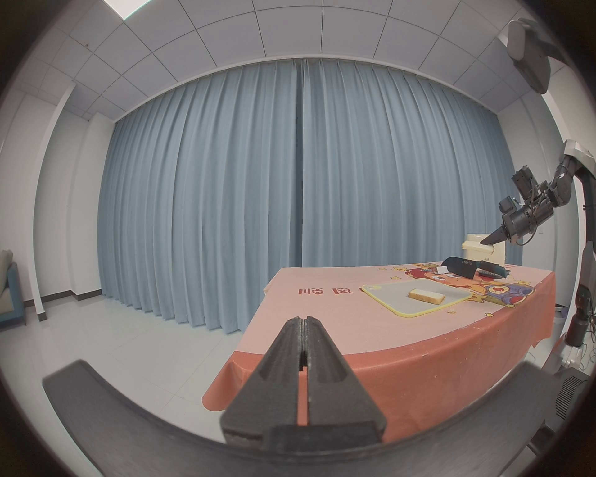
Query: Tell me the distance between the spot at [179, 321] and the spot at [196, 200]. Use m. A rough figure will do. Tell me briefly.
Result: Looks like 1.2 meters.
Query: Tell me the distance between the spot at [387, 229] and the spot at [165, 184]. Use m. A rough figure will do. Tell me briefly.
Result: Looks like 2.1 meters.
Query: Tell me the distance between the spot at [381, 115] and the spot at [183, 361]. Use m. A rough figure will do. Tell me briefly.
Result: Looks like 2.6 meters.
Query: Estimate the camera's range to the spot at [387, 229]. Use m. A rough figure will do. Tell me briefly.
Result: The depth is 1.2 meters.
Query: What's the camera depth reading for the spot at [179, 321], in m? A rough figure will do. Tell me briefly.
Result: 1.3 meters.
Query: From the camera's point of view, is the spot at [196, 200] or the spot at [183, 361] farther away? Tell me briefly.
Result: The spot at [196, 200] is the more distant one.
